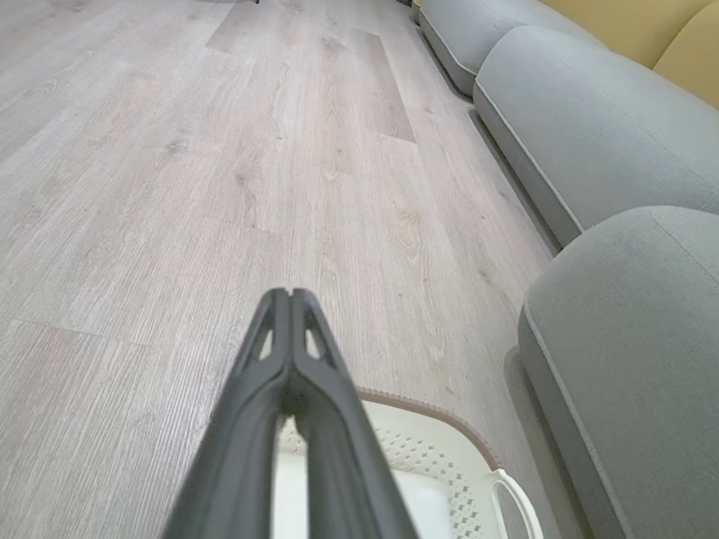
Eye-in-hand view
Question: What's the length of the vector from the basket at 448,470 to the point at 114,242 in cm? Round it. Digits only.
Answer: 59

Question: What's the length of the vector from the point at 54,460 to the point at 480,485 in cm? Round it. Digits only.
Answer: 45

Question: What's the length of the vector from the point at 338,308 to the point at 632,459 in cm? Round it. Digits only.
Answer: 43

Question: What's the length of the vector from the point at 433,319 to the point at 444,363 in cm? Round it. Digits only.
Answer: 9

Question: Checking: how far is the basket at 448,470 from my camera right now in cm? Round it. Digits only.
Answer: 50

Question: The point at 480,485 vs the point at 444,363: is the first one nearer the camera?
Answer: yes

